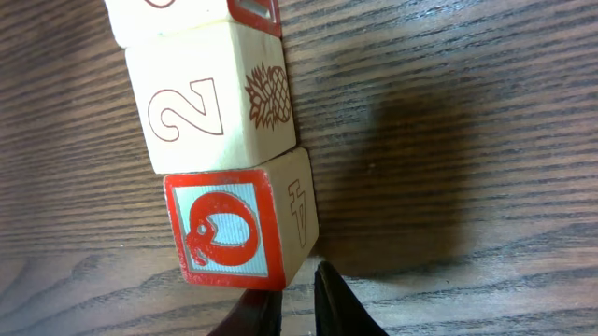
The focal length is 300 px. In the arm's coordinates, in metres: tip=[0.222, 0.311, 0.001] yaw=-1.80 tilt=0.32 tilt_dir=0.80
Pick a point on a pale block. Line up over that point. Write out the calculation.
Pale block: pixel (208, 74)
Spot straight below the gripper: (304, 260)
Error right in the picture ≈ -0.012 m
Error up in the picture ≈ 0.061 m
Picture right, in the arm's axes = (cos(yaw), sin(yaw)) = (cos(-1.80), sin(-1.80)) = (-0.227, -0.974)
Picture up, in the arm's axes = (-sin(yaw), cos(yaw)) = (0.974, -0.227)
Move = error right × picture right + error up × picture up = -0.012 × (-0.227, -0.974) + 0.061 × (0.974, -0.227) = (0.062, -0.002) m
New position = tip + move = (0.222, 0.311) + (0.062, -0.002) = (0.284, 0.309) m
Distance to move = √(0.062² + (-0.002)²) = 0.062 m
Lined up before the move (within 0.02 m)? 0.062 ≥ 0.02, so no
